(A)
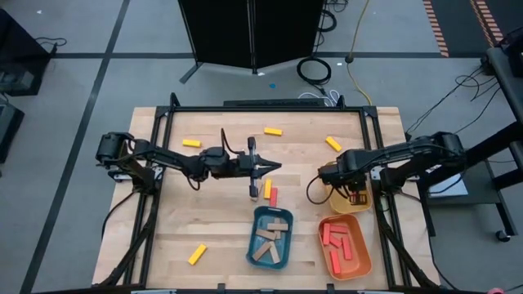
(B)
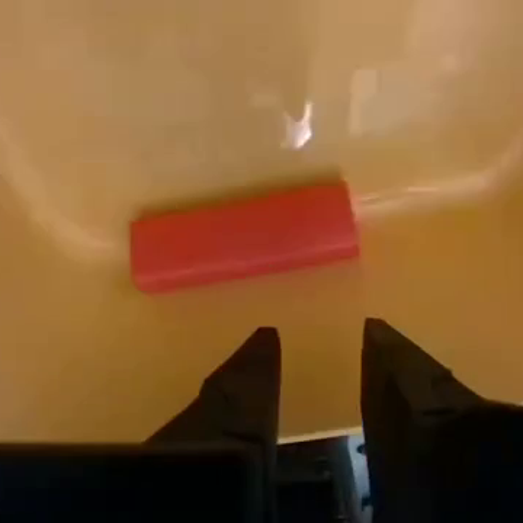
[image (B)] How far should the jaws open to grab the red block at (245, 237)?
Around 2.9 centimeters
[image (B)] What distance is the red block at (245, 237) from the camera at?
Around 15.7 centimeters
